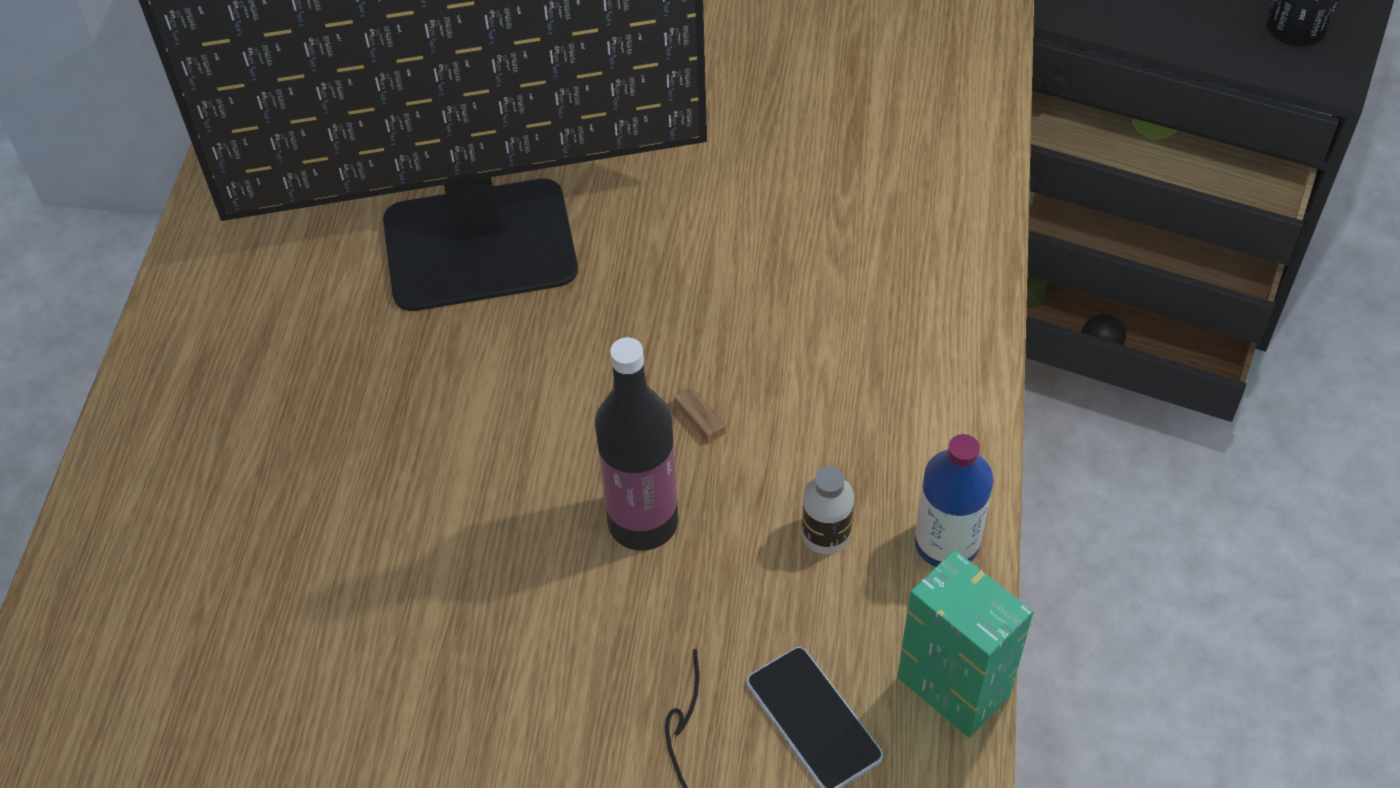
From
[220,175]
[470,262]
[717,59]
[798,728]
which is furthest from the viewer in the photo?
[717,59]

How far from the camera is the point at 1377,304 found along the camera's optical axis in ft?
9.236

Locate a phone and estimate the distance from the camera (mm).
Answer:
(814, 719), 1708 mm

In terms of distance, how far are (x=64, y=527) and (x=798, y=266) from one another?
2.864 feet

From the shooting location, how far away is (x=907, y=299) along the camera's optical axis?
6.635 feet

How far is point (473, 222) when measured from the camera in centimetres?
205.9

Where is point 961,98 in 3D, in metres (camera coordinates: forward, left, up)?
(2.210, -0.333, 0.376)

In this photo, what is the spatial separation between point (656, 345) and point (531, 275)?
0.178 m

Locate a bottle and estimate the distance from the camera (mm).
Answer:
(827, 511), 1764 mm

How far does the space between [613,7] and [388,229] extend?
443 mm

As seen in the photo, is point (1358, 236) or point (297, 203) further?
point (1358, 236)

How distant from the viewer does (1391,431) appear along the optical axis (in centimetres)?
267.1

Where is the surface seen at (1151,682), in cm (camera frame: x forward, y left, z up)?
(243.5, -63.3, -40.5)

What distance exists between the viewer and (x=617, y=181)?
214.1 cm

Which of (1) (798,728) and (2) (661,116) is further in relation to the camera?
(2) (661,116)

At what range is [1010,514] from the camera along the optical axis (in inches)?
72.81

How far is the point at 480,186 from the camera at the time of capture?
2012mm

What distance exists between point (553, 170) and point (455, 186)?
0.185 meters

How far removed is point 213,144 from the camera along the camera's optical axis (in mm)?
1865
